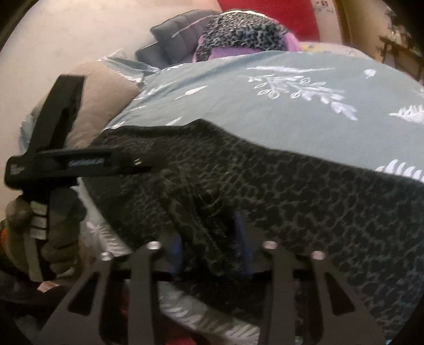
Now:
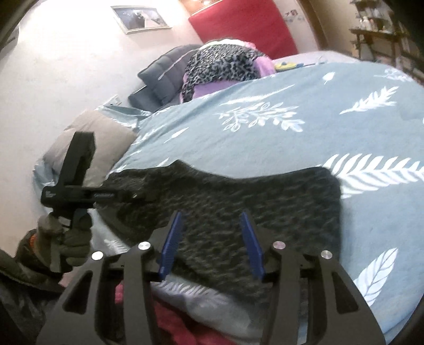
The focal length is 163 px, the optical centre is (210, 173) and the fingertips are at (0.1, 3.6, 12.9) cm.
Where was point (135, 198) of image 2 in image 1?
[138, 166]
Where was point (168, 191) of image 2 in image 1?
[185, 160]
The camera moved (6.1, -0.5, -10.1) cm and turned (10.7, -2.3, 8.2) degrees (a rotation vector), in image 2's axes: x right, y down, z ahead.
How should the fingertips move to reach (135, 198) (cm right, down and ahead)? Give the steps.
Match in image 1: (138, 166)
Lens distortion: too large to triangulate
Estimated depth ≈ 22.3 cm
Right of the camera ≈ -11.2 cm
Down from the camera ≈ 3.8 cm
Offset = (right, down, depth) - fingertips = (-11.2, 3.8, 22.3) - (0.1, 3.6, 12.9) = (-11.3, 0.2, 9.4) cm
Would the fingertips close on that exact spot? no
